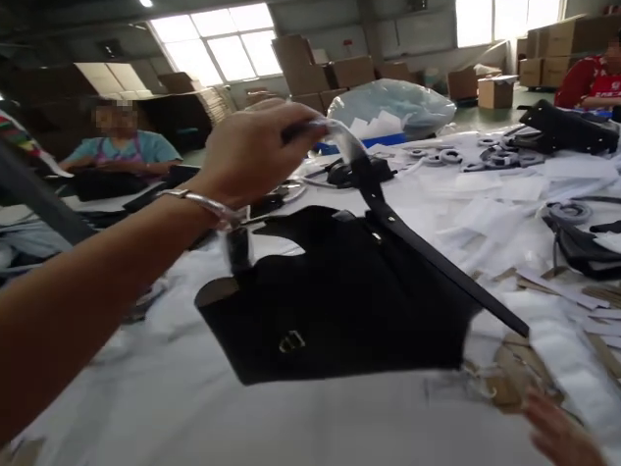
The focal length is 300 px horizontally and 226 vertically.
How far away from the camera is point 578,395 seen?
1.182 ft

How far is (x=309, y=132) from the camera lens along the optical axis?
25.9 cm

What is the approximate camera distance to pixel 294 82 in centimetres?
342.2

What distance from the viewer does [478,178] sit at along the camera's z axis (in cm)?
89.1

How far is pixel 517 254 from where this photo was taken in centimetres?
58.2

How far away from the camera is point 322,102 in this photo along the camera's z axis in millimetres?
3842

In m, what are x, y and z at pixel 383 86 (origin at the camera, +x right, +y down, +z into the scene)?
(0.608, -1.670, 2.347)

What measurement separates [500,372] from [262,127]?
50.8 cm

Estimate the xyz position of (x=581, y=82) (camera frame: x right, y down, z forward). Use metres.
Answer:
(1.381, -1.015, 1.183)

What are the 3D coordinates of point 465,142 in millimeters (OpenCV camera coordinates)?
(691, -534, 1205)

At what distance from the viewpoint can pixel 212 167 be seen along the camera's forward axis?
240mm

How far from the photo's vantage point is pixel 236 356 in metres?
0.386

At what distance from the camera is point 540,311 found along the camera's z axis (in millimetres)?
466
